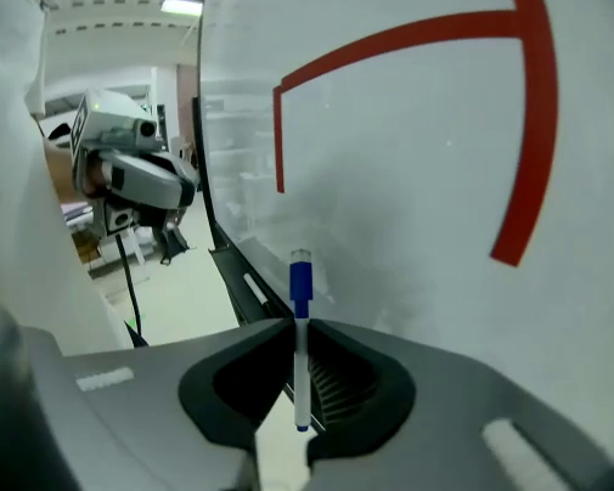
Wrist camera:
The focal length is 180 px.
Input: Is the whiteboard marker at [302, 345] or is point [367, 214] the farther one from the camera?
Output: The whiteboard marker at [302, 345]
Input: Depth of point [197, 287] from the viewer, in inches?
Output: 53.7 in
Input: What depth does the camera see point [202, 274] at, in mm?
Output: 1490 mm
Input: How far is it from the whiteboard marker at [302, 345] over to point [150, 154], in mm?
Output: 234 mm
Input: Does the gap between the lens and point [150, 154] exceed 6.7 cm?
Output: Yes
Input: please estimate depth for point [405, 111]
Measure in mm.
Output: 53 mm
